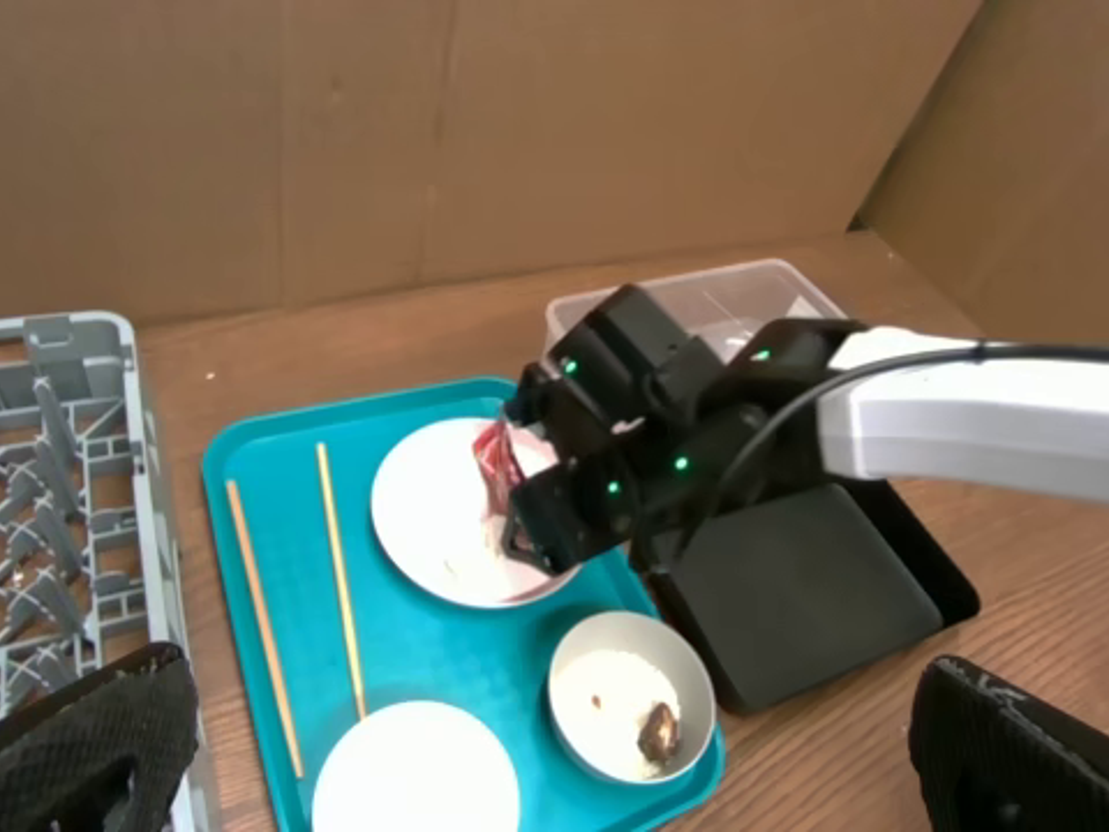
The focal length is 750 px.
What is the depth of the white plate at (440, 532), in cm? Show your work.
Real span ≈ 17.2 cm
Edge pixels: (408, 435), (508, 607)
Span in the image = √((508 - 408)² + (607 - 435)²) = 199 px
Distance from the camera = focal length · real span / span in the image = 750 · 17.2 / 199 = 64.8 cm
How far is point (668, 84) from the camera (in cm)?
76.3
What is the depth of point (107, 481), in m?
0.579
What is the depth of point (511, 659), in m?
0.561
